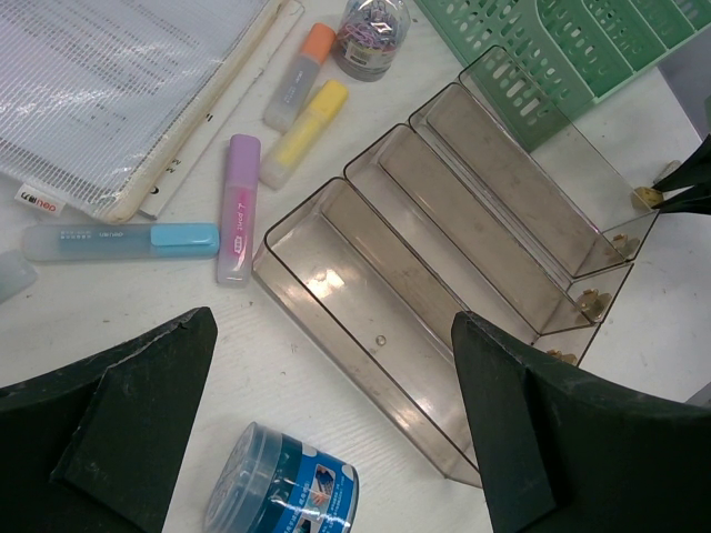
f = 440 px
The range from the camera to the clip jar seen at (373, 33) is 0.382 m.
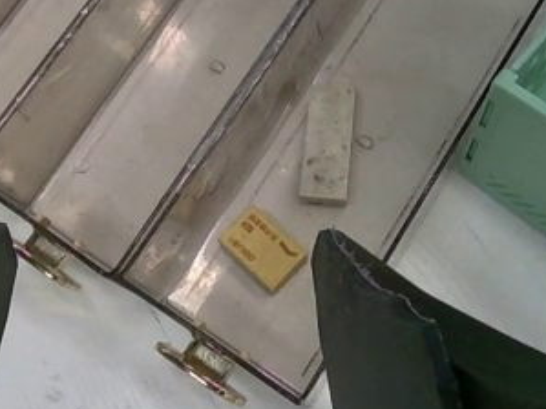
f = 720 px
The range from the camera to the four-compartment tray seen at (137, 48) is 0.347 m.
